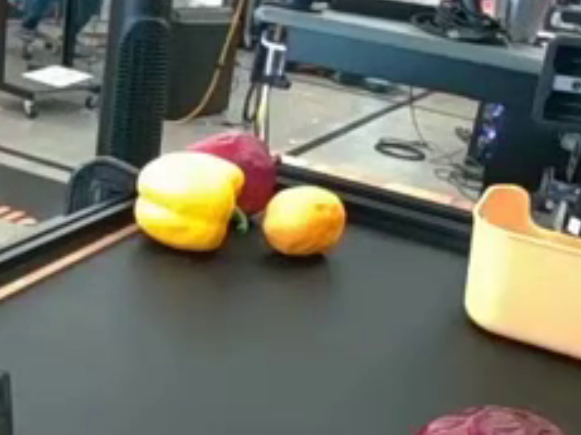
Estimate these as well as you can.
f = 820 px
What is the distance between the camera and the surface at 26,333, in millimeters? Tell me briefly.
Looking through the camera, the surface at 26,333 is about 466 mm away.
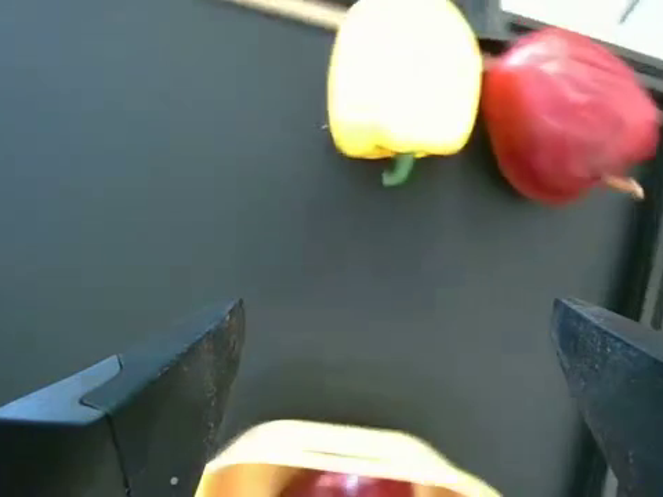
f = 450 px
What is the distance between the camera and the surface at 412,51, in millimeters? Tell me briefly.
Looking through the camera, the surface at 412,51 is about 215 mm away.
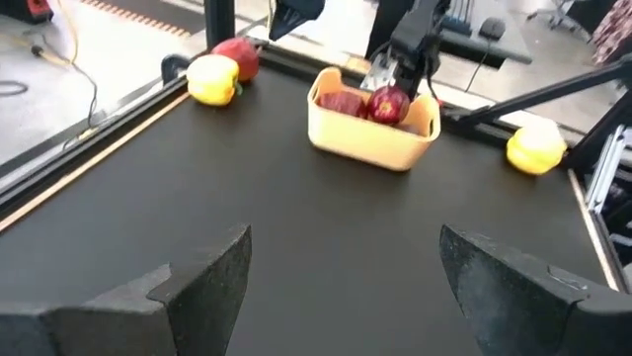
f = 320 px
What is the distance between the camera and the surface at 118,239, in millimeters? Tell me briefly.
Looking through the camera, the surface at 118,239 is about 352 mm away.
